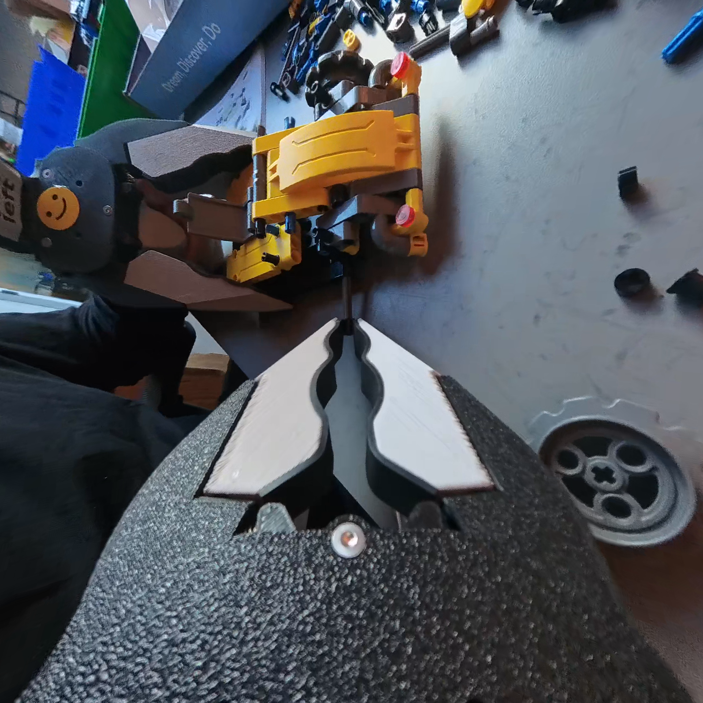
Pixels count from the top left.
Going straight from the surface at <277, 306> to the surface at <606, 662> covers 18 cm.
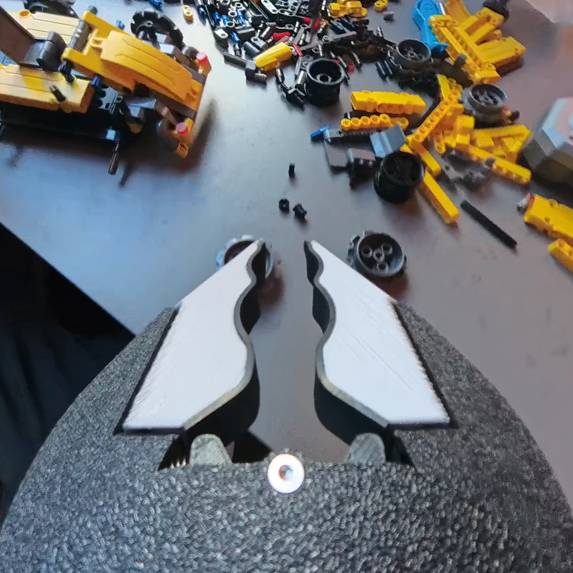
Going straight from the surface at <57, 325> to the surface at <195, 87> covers 24 cm.
